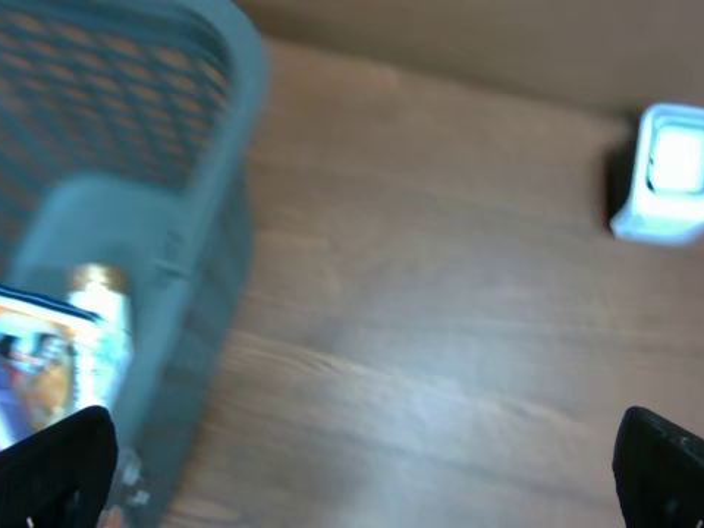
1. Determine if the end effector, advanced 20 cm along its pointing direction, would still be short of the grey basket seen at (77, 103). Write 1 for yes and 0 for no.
1
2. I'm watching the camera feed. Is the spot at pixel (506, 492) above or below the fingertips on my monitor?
The spot at pixel (506, 492) appears below the fingertips in the shot.
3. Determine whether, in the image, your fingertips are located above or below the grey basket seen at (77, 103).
The fingertips appear below the grey basket seen at (77, 103) in the image.
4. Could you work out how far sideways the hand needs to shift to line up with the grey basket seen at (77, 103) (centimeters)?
I'd say 23.5 cm left.
